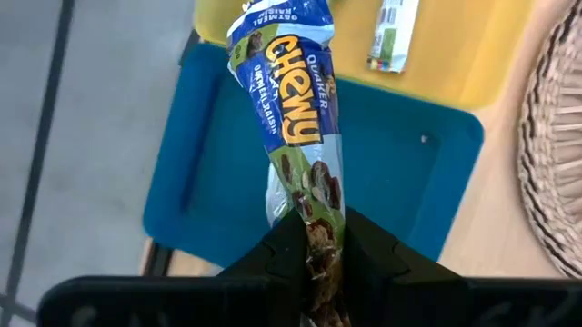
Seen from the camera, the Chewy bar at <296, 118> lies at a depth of 79 mm.
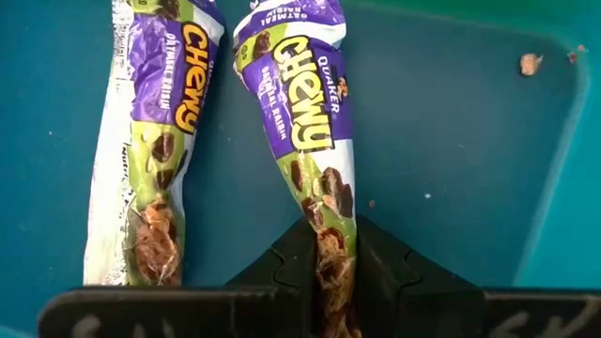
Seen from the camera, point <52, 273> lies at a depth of 131 mm.
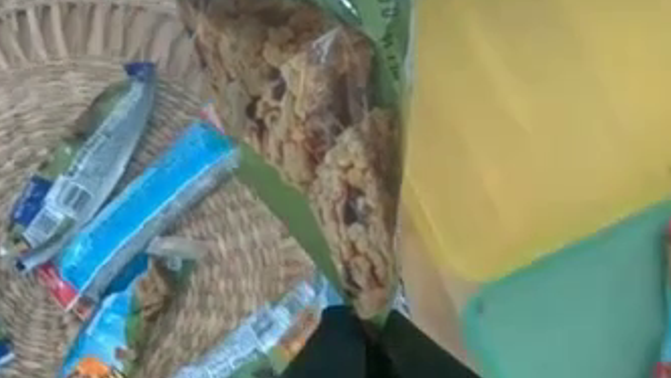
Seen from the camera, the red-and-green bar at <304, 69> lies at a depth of 99 mm.
